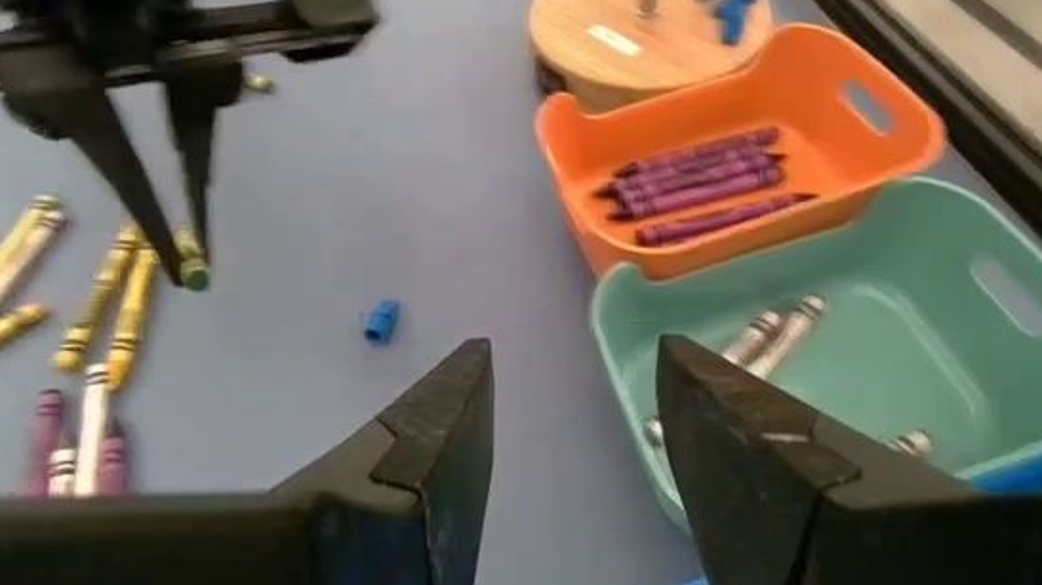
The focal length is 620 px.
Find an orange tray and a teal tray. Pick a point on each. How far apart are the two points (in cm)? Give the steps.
Orange tray: pixel (793, 90), depth ≈ 31.4 cm
Teal tray: pixel (962, 347), depth ≈ 24.5 cm
Offset in the image plane ≈ 12.7 cm
Depth offset = 31.4 - 24.5 = 6.9 cm
Straight-line distance = √(offset in the image plane² + depth offset²) = √(12.7² + 6.9²) = 14.5 cm
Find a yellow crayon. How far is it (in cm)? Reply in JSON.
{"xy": [23, 319], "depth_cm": 30.8}
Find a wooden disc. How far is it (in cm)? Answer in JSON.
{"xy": [616, 54], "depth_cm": 34.1}
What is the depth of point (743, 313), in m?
0.27
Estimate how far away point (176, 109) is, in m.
0.22
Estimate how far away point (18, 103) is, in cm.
19.2
